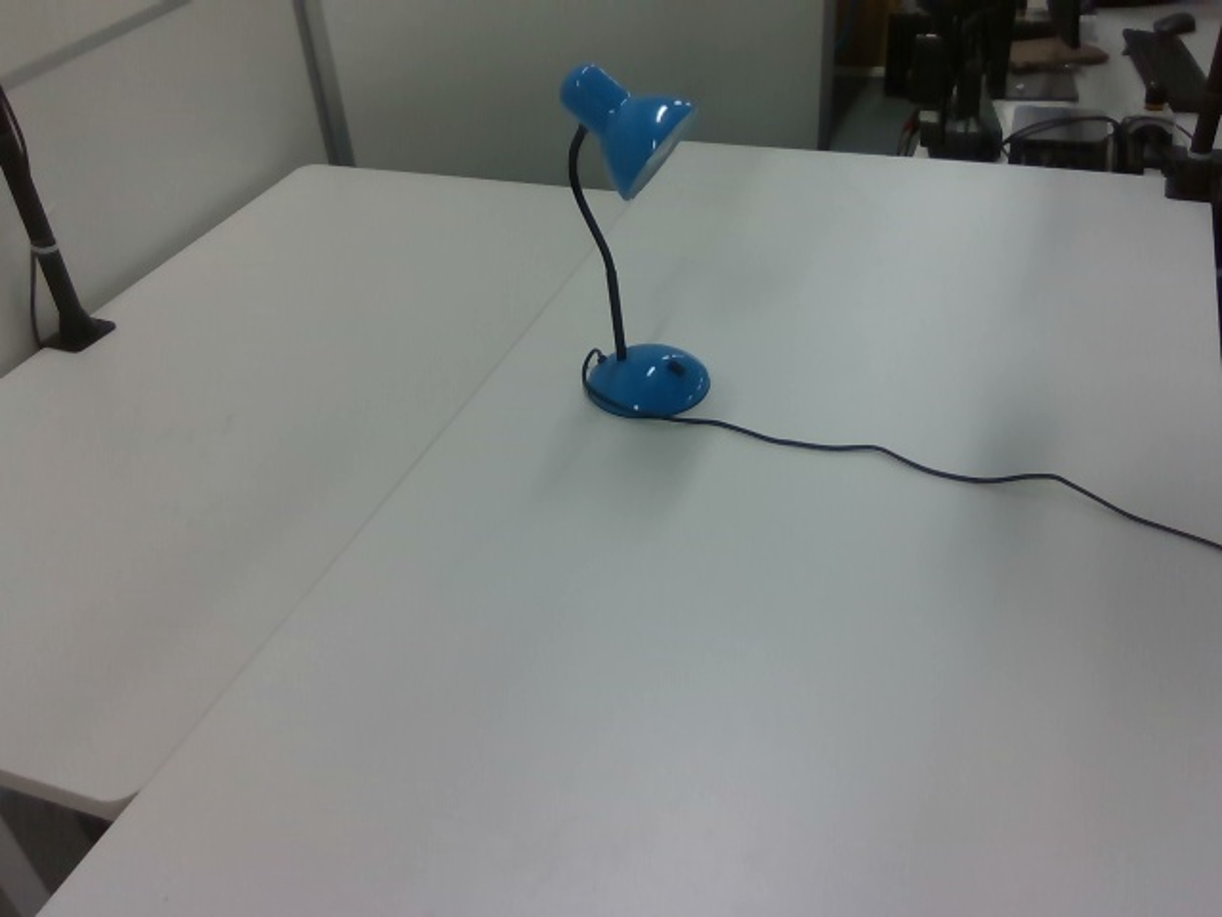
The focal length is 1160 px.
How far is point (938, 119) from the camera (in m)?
1.042
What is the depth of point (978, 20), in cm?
105.5
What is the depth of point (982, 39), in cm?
105.1
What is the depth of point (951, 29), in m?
1.011
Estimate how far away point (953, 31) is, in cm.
101.2
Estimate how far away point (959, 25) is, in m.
1.018
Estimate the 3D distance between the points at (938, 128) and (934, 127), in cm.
0.6
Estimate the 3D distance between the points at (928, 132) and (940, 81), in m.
0.055
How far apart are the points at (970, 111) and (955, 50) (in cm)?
10.8
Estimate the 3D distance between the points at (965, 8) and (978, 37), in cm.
5.3
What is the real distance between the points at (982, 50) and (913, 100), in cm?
10.3
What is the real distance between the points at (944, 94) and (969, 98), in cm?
10.2
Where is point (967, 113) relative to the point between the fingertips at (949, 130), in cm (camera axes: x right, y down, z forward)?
2.5, -2.4, 2.7
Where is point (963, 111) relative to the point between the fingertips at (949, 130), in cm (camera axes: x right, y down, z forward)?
2.1, -2.6, 2.9
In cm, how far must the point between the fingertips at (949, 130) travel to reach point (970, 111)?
4.5
